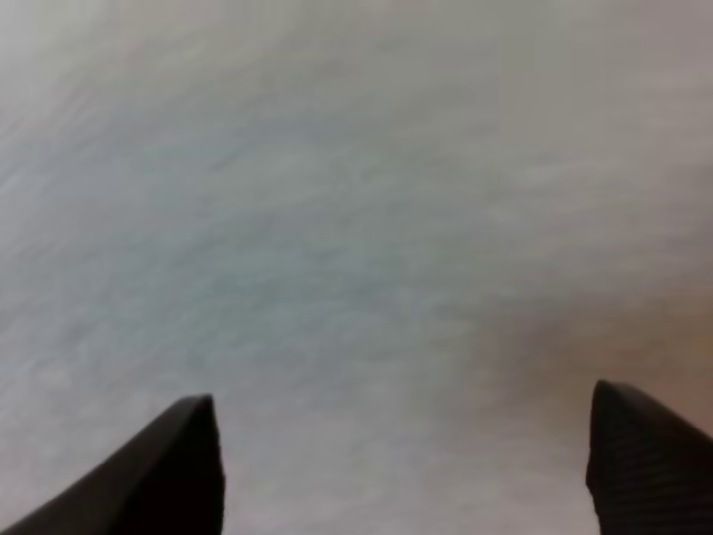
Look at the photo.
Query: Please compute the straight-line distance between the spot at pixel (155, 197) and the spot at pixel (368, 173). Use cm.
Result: I get 10.9 centimetres.
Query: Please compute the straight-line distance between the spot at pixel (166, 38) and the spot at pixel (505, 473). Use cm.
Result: I get 27.8 centimetres.
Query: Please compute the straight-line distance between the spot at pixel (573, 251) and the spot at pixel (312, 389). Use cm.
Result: I get 12.9 centimetres.
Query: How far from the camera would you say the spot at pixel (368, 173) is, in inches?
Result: 12.7 inches.
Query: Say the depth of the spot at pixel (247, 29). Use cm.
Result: Somewhere near 35.5 centimetres.
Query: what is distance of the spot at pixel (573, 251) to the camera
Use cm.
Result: The spot at pixel (573, 251) sits about 29.5 centimetres away.
